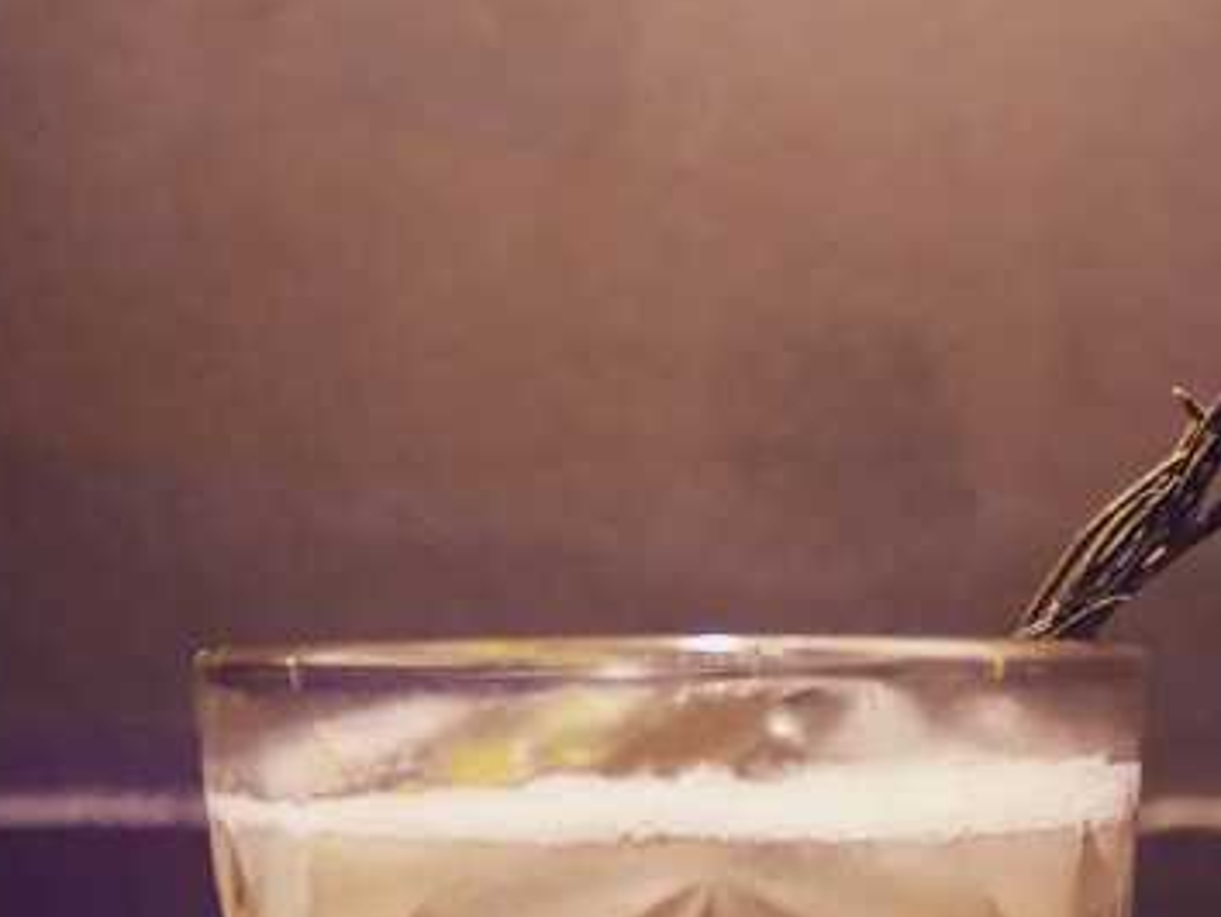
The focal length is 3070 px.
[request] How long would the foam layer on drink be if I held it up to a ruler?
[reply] Approx. 8.0cm.
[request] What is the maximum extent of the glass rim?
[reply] Approx. 8.2cm.
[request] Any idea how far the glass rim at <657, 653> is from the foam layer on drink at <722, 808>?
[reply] Approx. 1.5cm.
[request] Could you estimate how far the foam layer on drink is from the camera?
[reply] Approx. 26.6cm.
